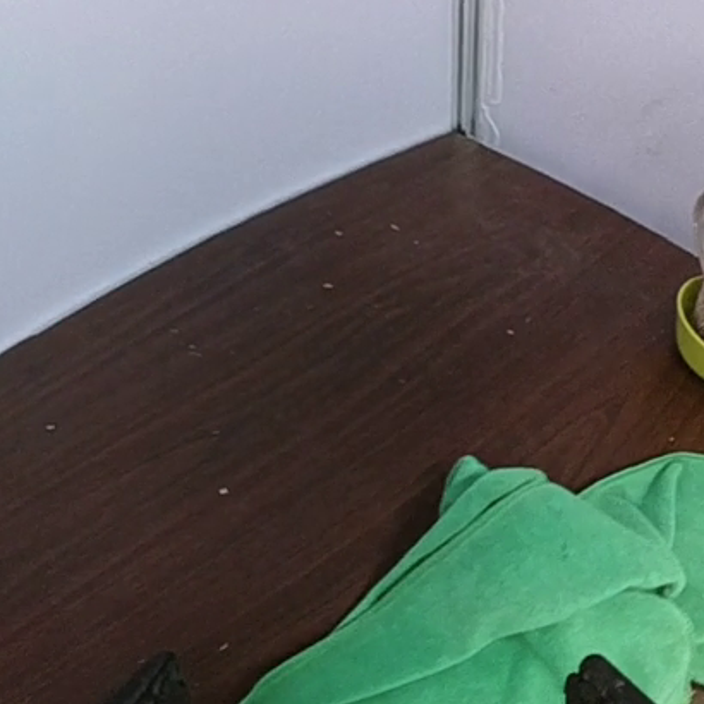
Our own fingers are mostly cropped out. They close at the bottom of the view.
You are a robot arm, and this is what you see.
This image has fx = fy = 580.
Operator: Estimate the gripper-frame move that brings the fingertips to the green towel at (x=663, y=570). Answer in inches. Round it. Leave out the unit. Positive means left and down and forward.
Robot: (-6, 4, 6)
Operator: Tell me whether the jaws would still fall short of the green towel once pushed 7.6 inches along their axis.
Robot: no
